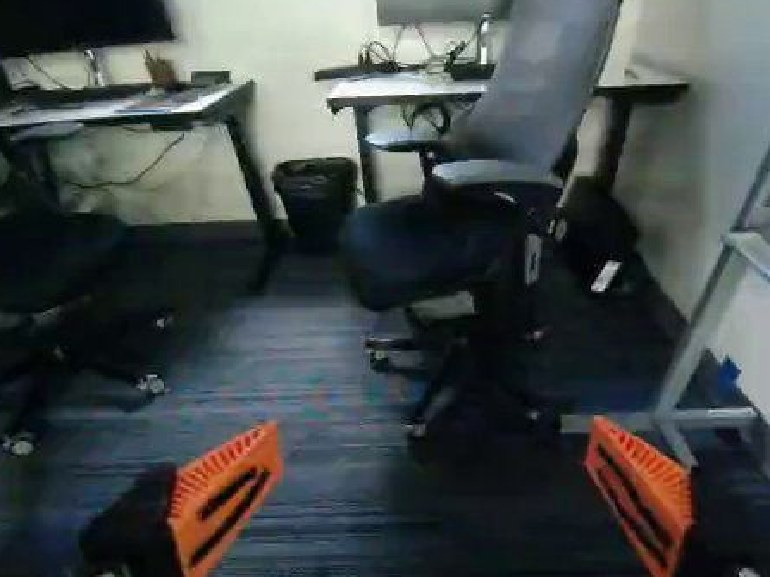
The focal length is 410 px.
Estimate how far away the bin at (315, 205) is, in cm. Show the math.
Actual size ≈ 42.6 cm
Opposite edges: (315, 159), (315, 252)
Apparent size = 252 - 159 = 93 px
Distance from the camera = focal length * actual size / apparent size = 410 * 42.6 / 93 = 187.8 cm
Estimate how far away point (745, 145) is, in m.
1.131
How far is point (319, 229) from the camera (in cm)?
196.5
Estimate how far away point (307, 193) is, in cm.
183.5
